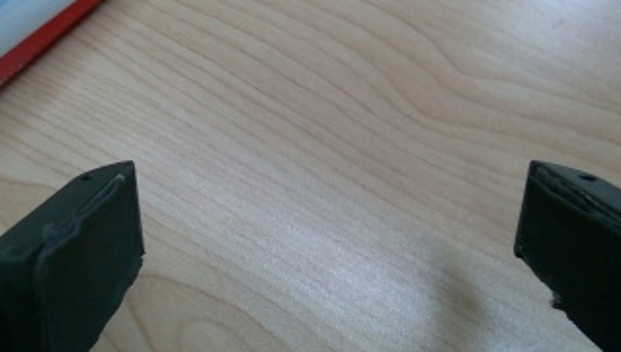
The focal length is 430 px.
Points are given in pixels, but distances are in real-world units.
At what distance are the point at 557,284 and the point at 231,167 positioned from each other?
89 millimetres

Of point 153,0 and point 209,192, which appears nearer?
point 209,192

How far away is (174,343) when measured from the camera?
0.352ft

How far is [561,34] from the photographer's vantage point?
166 millimetres

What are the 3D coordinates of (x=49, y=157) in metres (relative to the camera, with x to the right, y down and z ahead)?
(-0.082, -0.006, 0.129)

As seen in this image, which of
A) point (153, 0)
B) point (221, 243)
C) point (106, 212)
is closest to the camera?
point (106, 212)

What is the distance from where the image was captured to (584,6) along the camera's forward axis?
6.86 inches

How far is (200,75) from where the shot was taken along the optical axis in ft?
0.482

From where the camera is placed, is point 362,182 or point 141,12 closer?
point 362,182

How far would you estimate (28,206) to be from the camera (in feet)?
0.397

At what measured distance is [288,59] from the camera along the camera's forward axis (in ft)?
0.501

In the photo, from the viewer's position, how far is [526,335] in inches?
4.48

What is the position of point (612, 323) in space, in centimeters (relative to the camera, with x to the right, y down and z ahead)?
(4.9, 2.4, 7.2)

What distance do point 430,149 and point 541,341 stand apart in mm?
60

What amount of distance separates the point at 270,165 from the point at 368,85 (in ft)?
0.153

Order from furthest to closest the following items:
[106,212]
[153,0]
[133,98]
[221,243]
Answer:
[153,0]
[133,98]
[221,243]
[106,212]

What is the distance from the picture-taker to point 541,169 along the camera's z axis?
0.086 m

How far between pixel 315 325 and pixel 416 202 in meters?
0.047

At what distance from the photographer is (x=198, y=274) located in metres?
0.115

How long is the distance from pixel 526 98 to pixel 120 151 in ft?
0.453

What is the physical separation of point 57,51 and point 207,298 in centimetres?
10.8

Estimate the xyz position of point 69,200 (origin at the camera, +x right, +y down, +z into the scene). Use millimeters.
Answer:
(-43, 4, 73)
